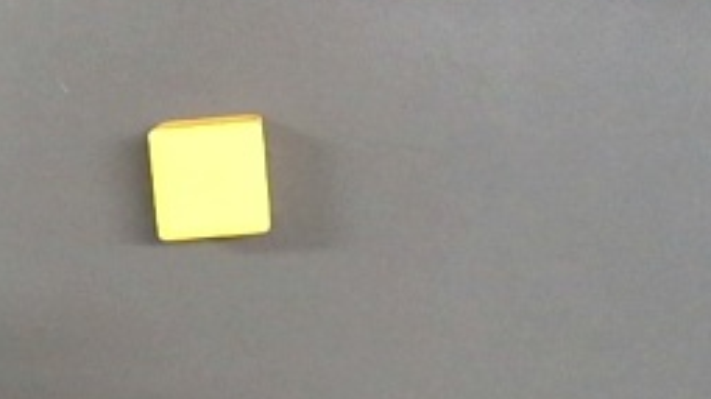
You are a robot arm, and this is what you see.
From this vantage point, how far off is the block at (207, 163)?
~473mm

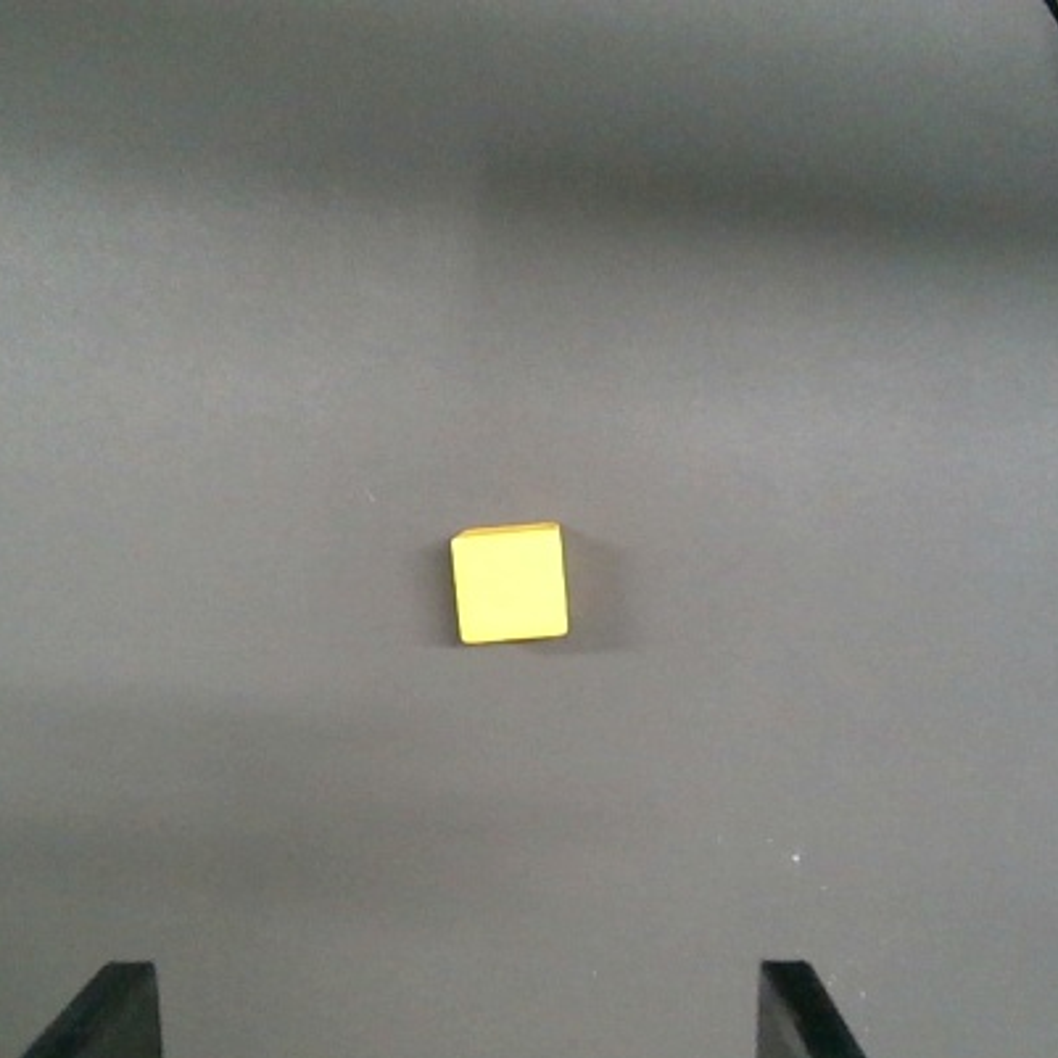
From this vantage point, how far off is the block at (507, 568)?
~469mm

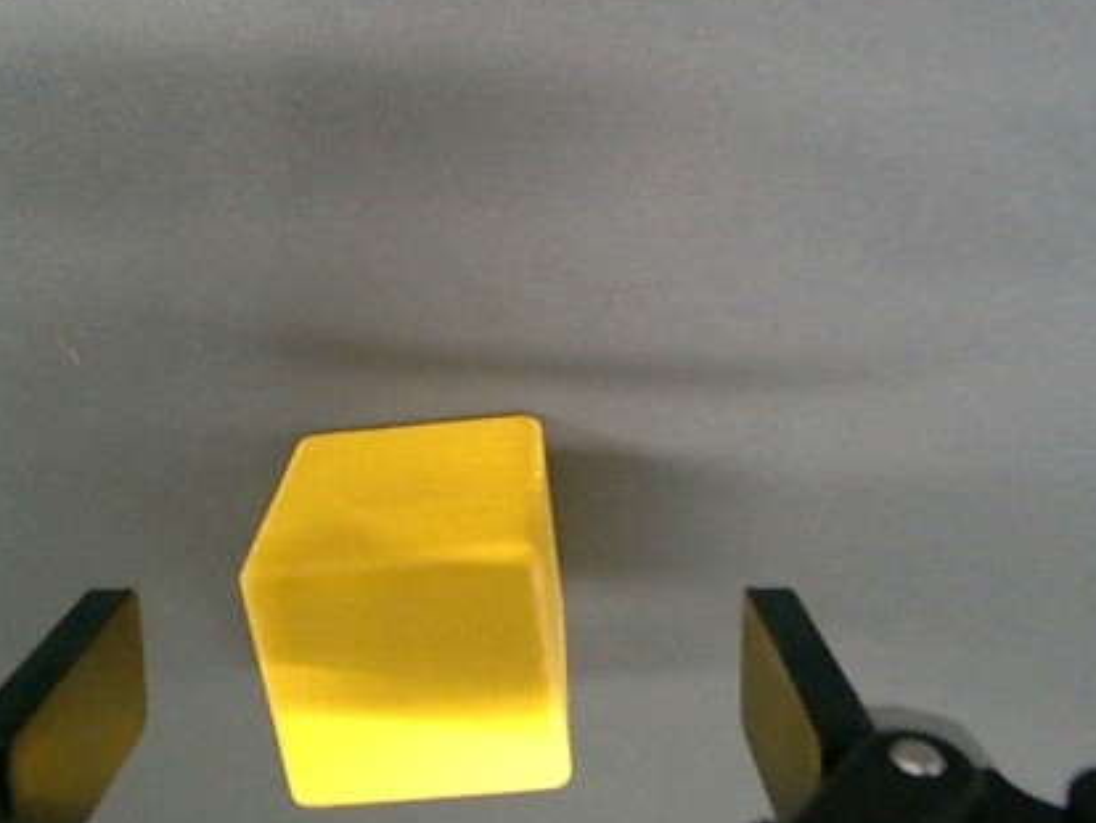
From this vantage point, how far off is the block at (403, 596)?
~162mm

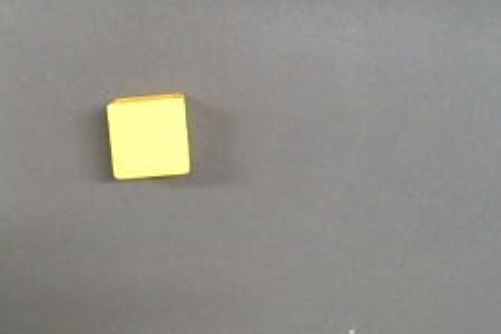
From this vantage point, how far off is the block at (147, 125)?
~464mm

